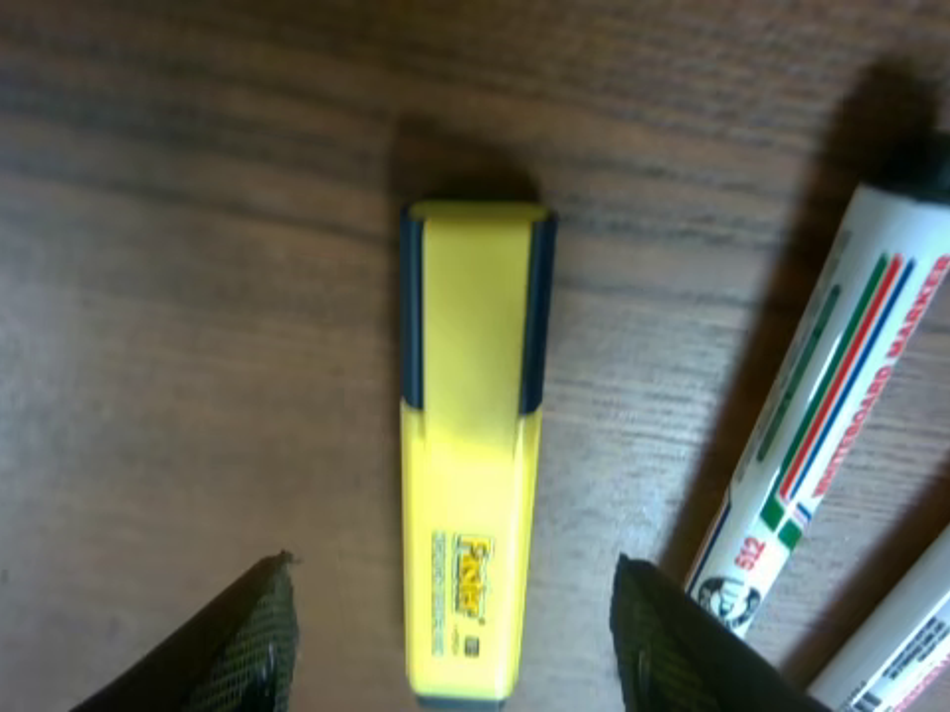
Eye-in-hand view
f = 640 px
**Question:** Which way and how far, on each of its three axes, should the hand travel to reach the whiteboard marker at column 909, row 218 (inches)?
**Answer:** 2.5 inches right, 2.0 inches up, 0.7 inches forward

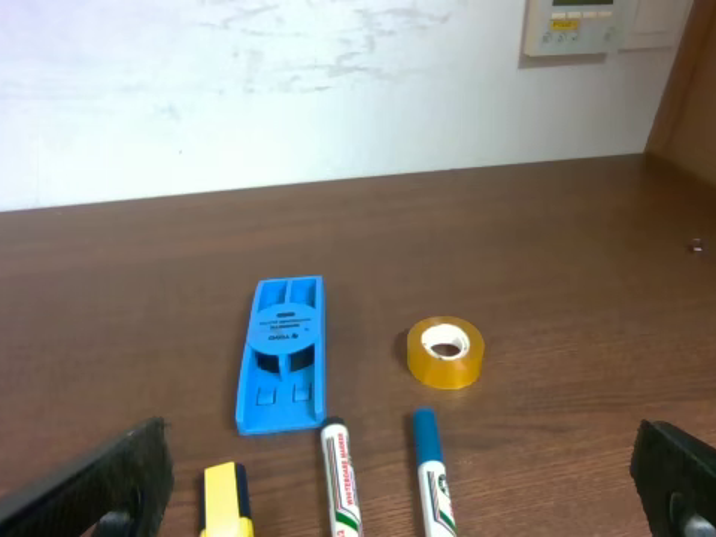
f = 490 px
**Question:** Which way and how far, on each of its three axes, should the hand travel to reach the blue marker at column 431, row 470 (inches)?
**Answer:** 0.5 inches right, 5.4 inches down, 4.7 inches forward

